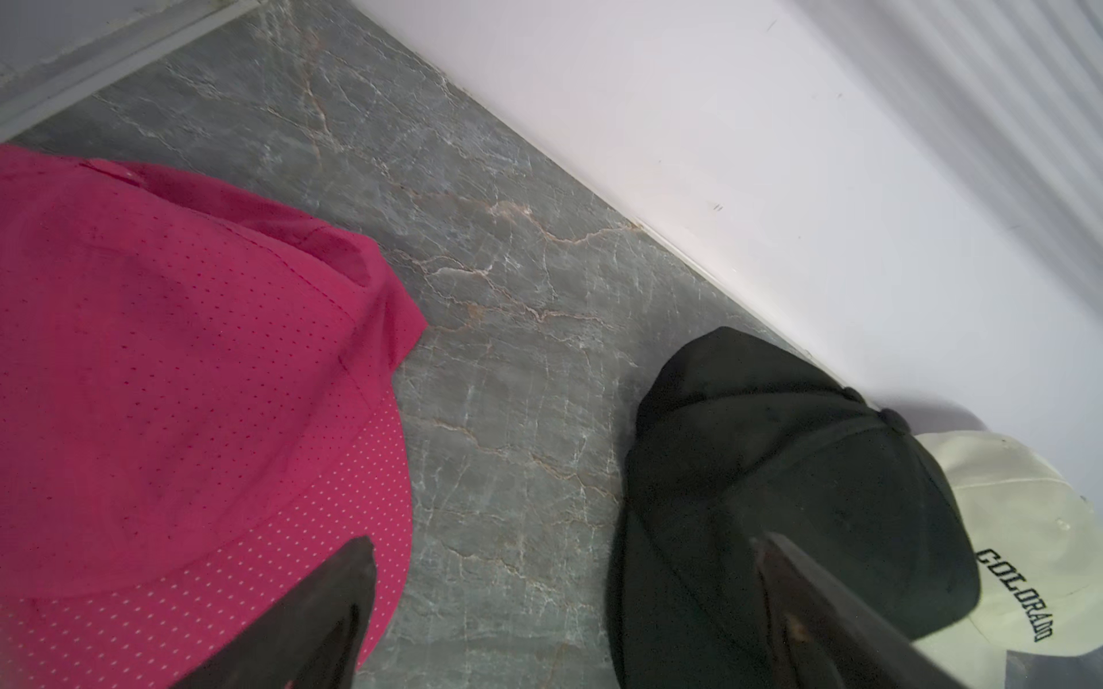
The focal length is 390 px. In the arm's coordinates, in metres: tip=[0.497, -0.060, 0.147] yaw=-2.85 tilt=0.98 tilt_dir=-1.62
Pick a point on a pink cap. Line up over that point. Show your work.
Pink cap: at (180, 387)
Where the gripper would land: (445, 545)
Offset right in the picture ≈ -0.103 m
Offset up in the picture ≈ 0.044 m
Picture right, in the arm's axes = (cos(yaw), sin(yaw)) = (cos(-2.85), sin(-2.85)) = (-0.958, -0.287)
Picture up, in the arm's axes = (-sin(yaw), cos(yaw)) = (0.287, -0.958)
Move = offset right × picture right + offset up × picture up = -0.103 × (-0.958, -0.287) + 0.044 × (0.287, -0.958) = (0.111, -0.013) m
Goal = tip + move = (0.497, -0.060) + (0.111, -0.013) = (0.608, -0.073) m
Distance to move = √(0.111² + (-0.013)²) = 0.112 m
Already lined up (within 0.02 m)? 0.112 ≥ 0.02, so no
